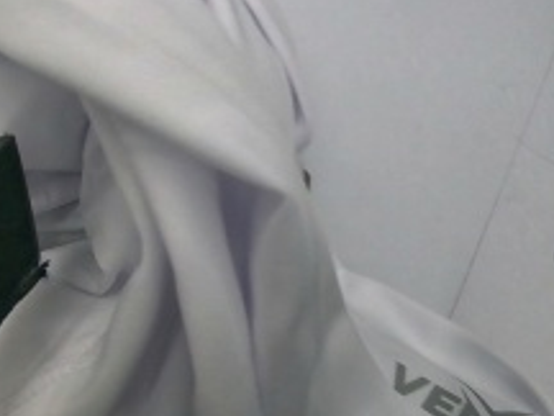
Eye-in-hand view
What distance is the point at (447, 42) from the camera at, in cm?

21.9 centimetres

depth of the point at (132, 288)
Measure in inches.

3.3 inches

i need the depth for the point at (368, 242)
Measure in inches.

7.0 inches

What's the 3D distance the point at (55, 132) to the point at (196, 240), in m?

0.051 metres

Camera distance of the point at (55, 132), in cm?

11.1 centimetres

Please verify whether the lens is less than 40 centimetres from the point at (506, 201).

yes

